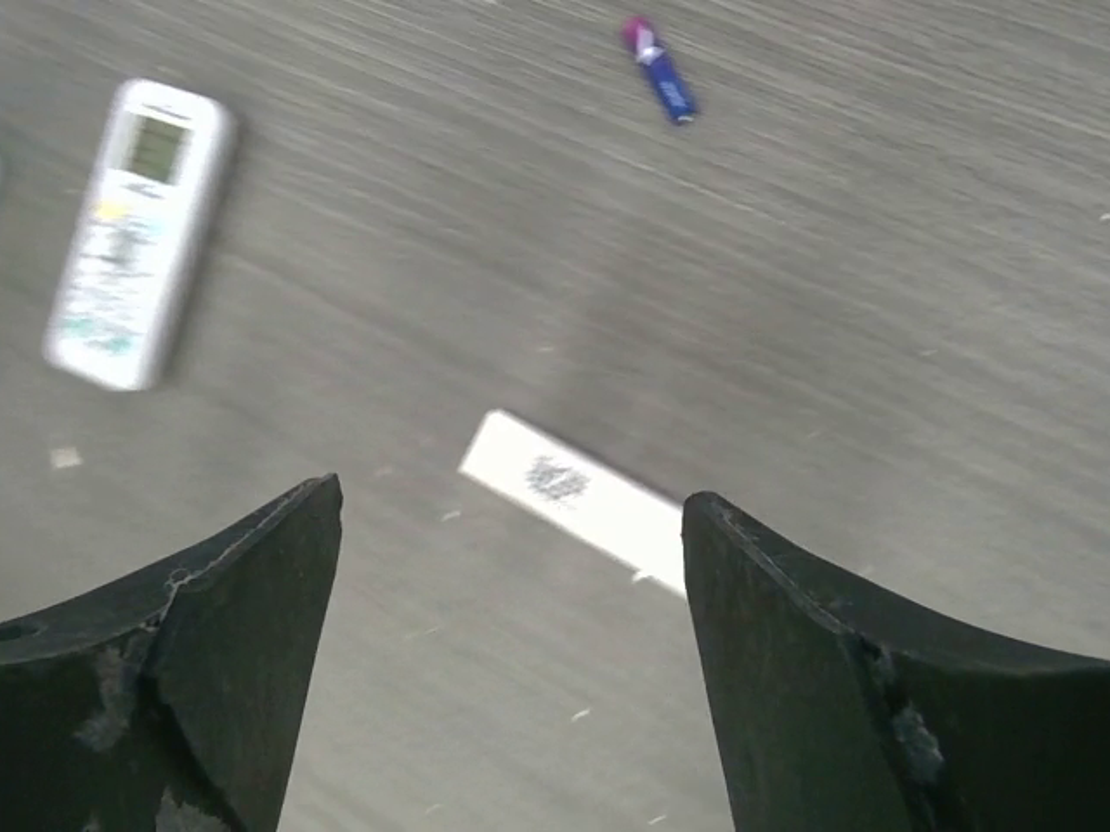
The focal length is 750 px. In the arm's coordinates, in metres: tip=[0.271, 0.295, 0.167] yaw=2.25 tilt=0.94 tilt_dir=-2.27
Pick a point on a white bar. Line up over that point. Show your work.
White bar: at (607, 510)
Where the gripper would land: (615, 475)
Gap right in the image ≈ -0.003 m
Gap up in the image ≈ -0.015 m
Image right, in the arm's axes = (cos(yaw), sin(yaw)) = (cos(2.25), sin(2.25)) = (-0.628, 0.778)
Image up, in the arm's axes = (-sin(yaw), cos(yaw)) = (-0.778, -0.628)
Move = gap right · image right + gap up · image up = -0.003 · (-0.628, 0.778) + (-0.015) · (-0.778, -0.628) = (0.014, 0.007) m
New position = tip + move = (0.271, 0.295) + (0.014, 0.007) = (0.285, 0.302) m
Length of the move = √(0.014² + 0.007²) = 0.016 m
Already lined up (within 0.02 m)? 0.016 < 0.02, so yes
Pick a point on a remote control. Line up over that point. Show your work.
Remote control: at (163, 155)
Where the gripper would land: (615, 475)
Gap right in the image ≈ -0.186 m
Gap up in the image ≈ 0.134 m
Image right, in the arm's axes = (cos(yaw), sin(yaw)) = (cos(2.25), sin(2.25)) = (-0.628, 0.778)
Image up, in the arm's axes = (-sin(yaw), cos(yaw)) = (-0.778, -0.628)
Move = gap right · image right + gap up · image up = -0.186 · (-0.628, 0.778) + 0.134 · (-0.778, -0.628) = (0.013, -0.229) m
New position = tip + move = (0.271, 0.295) + (0.013, -0.229) = (0.284, 0.066) m
Length of the move = √(0.013² + (-0.229)²) = 0.229 m
Already lined up (within 0.02 m)? 0.229 ≥ 0.02, so no
